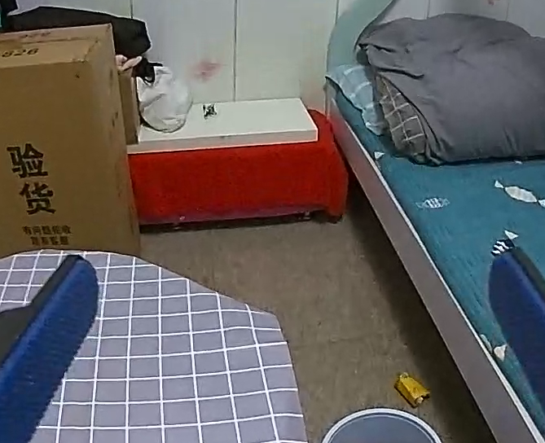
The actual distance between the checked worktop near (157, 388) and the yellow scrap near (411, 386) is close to 93.2 centimetres.
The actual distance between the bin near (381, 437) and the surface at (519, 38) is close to 153.1 centimetres.
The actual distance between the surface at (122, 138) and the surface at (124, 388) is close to 113.3 centimetres.
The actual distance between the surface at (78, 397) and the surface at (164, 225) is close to 144.1 centimetres.
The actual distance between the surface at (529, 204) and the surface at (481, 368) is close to 57.7 centimetres.
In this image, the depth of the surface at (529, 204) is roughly 129.3 centimetres.
